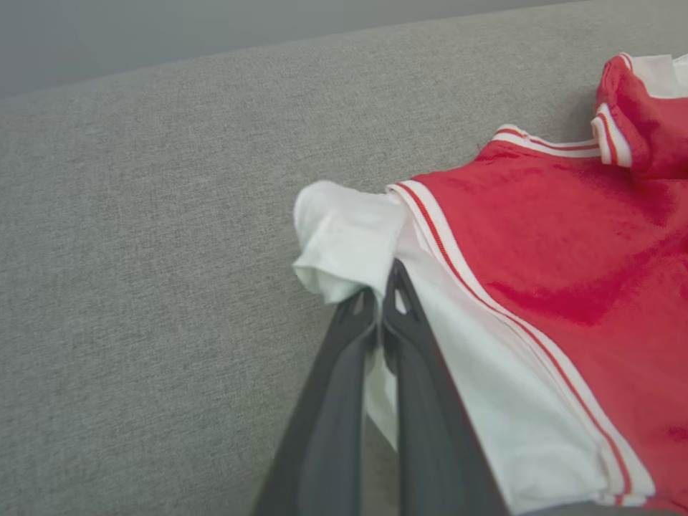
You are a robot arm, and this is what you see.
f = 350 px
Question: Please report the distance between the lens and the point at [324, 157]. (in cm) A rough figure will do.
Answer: 21

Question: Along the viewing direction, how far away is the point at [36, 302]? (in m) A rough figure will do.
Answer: 0.17

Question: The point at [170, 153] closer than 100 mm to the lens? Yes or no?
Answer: No.

